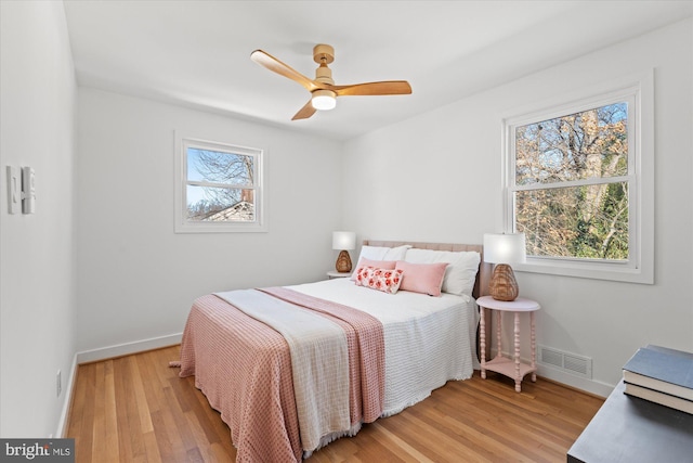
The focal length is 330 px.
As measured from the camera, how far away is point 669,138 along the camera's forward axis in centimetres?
221

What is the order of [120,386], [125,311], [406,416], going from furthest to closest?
[125,311] → [120,386] → [406,416]

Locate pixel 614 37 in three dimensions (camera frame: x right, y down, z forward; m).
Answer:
(1.93, -1.39, 2.34)

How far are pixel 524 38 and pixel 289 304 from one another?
2651 mm

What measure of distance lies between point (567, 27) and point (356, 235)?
10.7 ft

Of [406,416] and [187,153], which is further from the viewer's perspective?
[187,153]

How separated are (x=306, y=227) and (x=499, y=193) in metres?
2.59

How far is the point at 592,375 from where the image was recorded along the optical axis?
8.30 ft

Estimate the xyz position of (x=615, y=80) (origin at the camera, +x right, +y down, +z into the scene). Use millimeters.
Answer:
(2004, -1121, 2428)

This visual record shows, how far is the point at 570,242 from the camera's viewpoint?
2.76 meters

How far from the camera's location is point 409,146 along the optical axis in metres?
3.98

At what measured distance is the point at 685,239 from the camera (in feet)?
7.02

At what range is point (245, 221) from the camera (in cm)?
422

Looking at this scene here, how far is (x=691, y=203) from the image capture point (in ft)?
6.95

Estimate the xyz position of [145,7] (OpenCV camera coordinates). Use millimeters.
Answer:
(-1266, -1413, 2055)

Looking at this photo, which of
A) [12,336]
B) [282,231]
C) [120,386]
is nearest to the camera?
[12,336]

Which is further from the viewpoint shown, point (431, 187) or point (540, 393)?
point (431, 187)

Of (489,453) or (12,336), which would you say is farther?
(489,453)

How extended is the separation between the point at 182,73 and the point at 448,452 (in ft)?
11.5

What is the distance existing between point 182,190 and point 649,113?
13.9ft

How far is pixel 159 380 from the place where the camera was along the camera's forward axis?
277cm

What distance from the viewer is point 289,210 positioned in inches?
178

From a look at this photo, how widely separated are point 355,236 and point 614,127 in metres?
3.11
